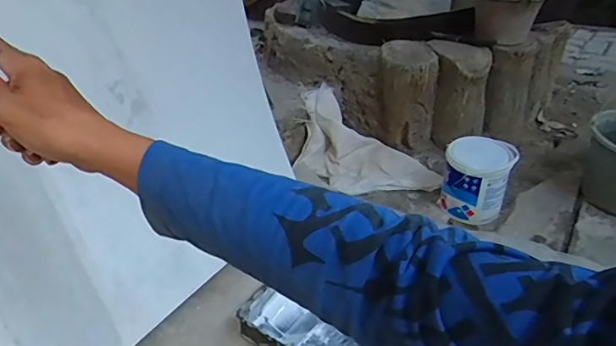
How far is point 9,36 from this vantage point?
780 millimetres

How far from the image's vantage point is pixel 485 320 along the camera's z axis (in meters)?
0.283

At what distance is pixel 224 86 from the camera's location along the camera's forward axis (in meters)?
1.206

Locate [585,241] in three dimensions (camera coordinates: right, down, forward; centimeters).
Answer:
(72.9, 17.9, 128.5)

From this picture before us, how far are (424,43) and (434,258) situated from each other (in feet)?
4.886

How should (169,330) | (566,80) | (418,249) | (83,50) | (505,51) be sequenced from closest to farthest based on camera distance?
(418,249), (83,50), (169,330), (505,51), (566,80)

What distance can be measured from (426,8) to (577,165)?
2.494 ft

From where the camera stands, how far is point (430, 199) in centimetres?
151.9

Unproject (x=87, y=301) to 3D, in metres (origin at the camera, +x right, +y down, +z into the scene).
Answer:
(-0.404, 0.236, 0.888)

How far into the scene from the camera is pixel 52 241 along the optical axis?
845 mm

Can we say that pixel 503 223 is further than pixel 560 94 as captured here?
No

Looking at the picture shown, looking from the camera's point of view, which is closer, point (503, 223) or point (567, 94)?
point (503, 223)

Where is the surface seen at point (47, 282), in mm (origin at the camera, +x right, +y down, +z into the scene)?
(-451, 190, 836)

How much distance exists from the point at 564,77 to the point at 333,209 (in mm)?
2520

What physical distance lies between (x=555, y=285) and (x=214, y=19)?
1.026m

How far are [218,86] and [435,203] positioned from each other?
2.450 ft

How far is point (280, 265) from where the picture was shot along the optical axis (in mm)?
358

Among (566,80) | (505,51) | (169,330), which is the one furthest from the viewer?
(566,80)

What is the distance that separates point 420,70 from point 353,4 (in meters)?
0.546

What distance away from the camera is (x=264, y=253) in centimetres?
36.0

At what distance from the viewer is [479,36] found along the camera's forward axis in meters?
1.695

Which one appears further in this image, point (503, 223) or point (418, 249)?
point (503, 223)

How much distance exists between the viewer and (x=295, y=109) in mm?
1620
